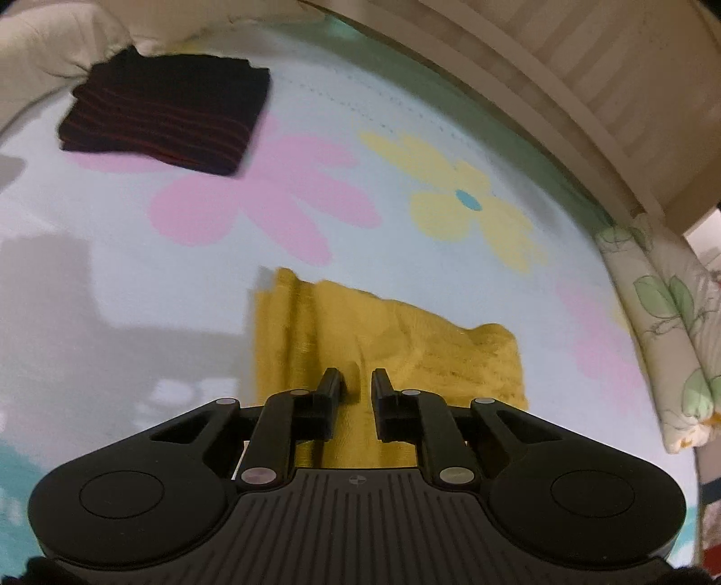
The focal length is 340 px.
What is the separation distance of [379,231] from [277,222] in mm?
103

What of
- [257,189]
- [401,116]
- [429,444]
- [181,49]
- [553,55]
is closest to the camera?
[429,444]

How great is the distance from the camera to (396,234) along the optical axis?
33.4cm

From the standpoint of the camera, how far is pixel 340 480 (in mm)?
62

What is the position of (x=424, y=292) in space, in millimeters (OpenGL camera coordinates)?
(64, 13, -309)

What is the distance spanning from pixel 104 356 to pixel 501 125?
3.465ft

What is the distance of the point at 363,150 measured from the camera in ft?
1.286

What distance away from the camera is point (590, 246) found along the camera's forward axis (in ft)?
2.342

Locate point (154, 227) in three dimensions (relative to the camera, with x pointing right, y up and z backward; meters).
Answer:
(-0.145, 0.057, -0.210)

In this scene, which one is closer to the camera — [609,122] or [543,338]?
[543,338]

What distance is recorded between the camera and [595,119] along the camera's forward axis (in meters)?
0.745

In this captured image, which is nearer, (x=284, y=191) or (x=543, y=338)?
(x=284, y=191)

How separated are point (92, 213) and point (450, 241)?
35.9 cm

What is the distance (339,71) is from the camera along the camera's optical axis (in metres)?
0.517

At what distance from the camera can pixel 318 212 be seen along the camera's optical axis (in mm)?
298

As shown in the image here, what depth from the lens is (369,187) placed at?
356 millimetres

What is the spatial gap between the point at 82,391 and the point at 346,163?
1.100ft

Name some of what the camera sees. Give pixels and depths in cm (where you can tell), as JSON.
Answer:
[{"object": "pale blue flowered cover", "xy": [315, 112], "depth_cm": 39.2}, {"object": "floral pillow", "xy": [666, 324]}, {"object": "small yellow knit garment", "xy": [397, 341]}, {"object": "cream cushion", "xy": [54, 40]}]
